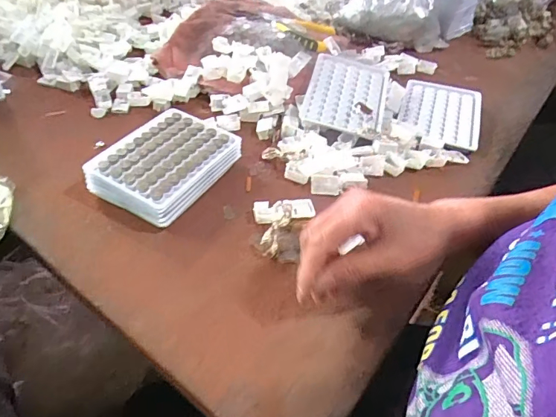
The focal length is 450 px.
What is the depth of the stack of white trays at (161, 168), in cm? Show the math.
Endpoints: (86, 187), (241, 139)
Real size ≈ 15.8 cm
Apparent size = √((241 - 86)² + (187 - 139)²) = 162 px
Distance = focal length × real size / apparent size = 450 × 15.8 / 162 = 43.9 cm
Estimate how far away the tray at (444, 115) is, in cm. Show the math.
Endpoints: (398, 109), (480, 125)
Real size ≈ 10.6 cm
Apparent size = √((480 - 398)² + (125 - 109)²) = 84 px
Distance = focal length × real size / apparent size = 450 × 10.6 / 84 = 56.8 cm
